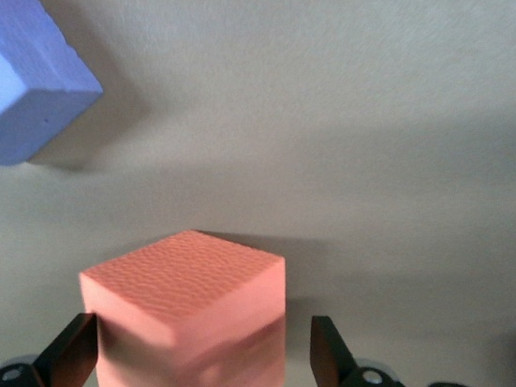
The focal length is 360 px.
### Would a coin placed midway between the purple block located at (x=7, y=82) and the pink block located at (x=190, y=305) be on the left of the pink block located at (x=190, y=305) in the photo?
Yes

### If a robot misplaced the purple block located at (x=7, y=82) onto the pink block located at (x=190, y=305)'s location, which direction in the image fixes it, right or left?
Left

